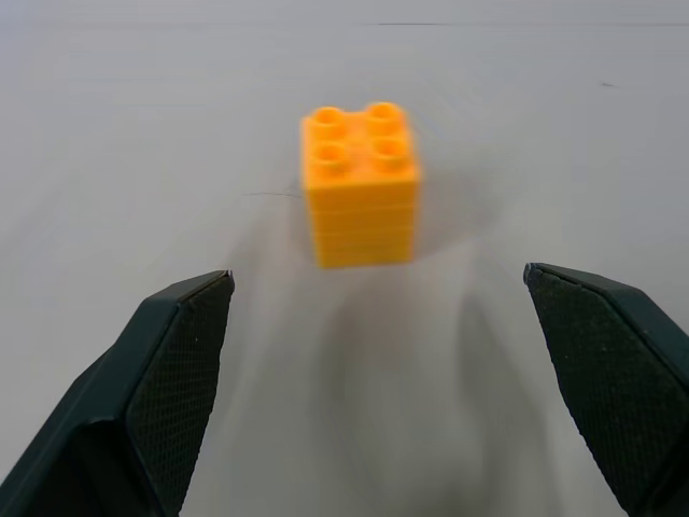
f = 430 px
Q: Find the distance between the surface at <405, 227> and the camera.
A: 4.9in.
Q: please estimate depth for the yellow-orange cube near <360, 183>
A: 4.4in.
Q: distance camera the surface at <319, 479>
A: 3.9in.
